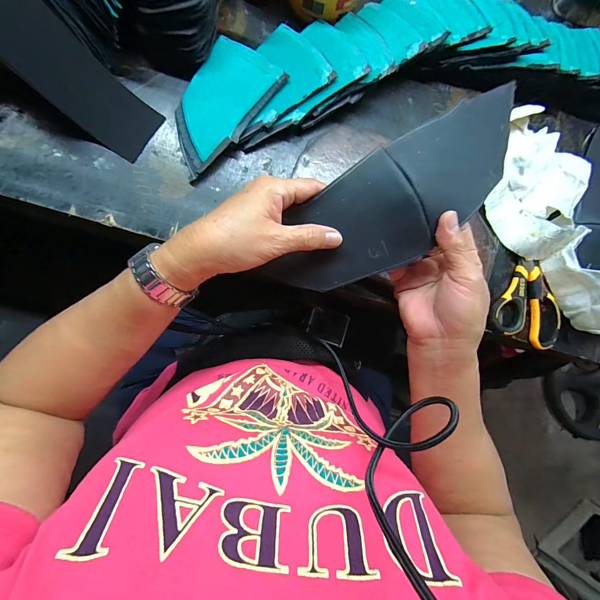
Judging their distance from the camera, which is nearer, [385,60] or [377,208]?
[377,208]

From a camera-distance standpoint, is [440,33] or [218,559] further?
[440,33]

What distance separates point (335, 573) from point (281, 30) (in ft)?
1.651

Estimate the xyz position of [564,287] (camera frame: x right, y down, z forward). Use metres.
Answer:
(0.347, -0.017, 0.399)

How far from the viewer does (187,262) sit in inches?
8.63

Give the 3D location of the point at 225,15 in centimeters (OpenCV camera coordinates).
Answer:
(-8.9, -33.9, 36.3)

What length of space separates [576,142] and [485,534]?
1.724ft

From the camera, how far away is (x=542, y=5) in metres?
0.442

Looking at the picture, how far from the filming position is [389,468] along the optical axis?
0.725ft

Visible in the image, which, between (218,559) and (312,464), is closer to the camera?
(218,559)

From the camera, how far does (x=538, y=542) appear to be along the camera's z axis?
1.158 metres

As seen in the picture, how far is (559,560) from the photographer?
1.105 metres

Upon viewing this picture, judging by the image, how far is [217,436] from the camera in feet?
0.694

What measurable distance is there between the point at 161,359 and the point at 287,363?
23.3 centimetres

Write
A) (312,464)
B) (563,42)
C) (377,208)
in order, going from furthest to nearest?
(563,42), (377,208), (312,464)

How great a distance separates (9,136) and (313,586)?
1.566ft

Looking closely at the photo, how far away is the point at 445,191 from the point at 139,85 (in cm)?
34.9

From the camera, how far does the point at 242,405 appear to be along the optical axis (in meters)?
0.264

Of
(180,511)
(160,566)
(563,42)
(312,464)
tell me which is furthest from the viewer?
(563,42)

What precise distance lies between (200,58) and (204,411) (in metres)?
0.370

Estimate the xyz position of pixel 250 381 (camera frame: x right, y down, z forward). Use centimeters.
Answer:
(-4.5, 7.4, 27.5)

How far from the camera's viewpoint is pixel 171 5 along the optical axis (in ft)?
0.971

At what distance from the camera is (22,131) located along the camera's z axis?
12.79 inches
